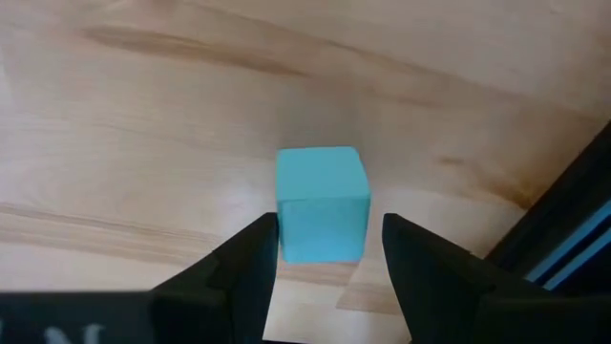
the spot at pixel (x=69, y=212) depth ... 5in
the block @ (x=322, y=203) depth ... 4in
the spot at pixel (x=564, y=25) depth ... 4in
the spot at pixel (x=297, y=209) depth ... 4in
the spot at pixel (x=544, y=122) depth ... 4in
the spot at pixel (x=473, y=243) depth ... 6in
